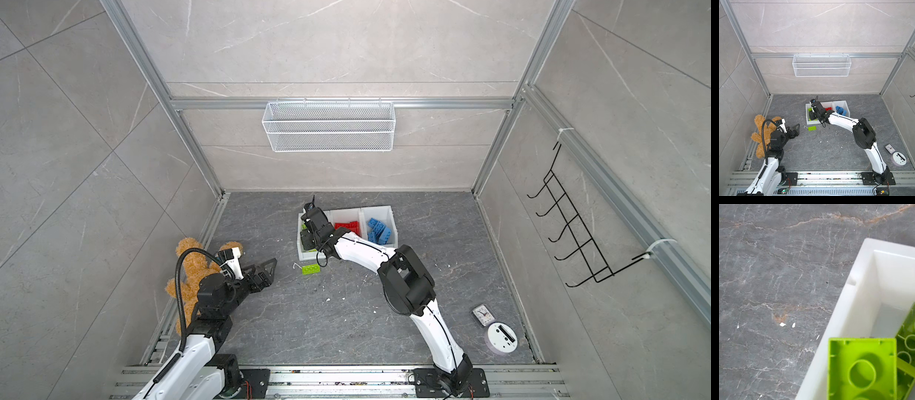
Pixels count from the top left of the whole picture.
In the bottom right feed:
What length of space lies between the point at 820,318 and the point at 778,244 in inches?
5.03

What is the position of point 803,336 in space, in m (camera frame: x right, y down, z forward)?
(-0.014, 0.036, 0.226)

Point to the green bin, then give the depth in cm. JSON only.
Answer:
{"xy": [896, 250], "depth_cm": 13.3}

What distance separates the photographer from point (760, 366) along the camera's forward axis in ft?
0.755

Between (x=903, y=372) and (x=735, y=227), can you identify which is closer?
(x=903, y=372)

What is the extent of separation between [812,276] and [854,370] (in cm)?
17.8

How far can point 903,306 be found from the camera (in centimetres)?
18.2

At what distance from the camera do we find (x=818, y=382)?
0.118 m

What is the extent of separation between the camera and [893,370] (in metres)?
0.083

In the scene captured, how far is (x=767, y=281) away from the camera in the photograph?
0.280 metres

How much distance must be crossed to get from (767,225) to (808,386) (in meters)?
0.265

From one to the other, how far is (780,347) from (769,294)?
0.070 metres

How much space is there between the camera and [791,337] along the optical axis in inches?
9.08

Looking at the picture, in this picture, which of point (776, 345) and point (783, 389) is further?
point (776, 345)

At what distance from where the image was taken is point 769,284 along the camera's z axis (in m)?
0.276

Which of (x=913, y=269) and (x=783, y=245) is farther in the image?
(x=783, y=245)

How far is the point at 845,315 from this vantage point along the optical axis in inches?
5.06

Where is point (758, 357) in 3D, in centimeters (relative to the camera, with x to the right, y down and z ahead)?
(-6.2, 5.9, 23.6)
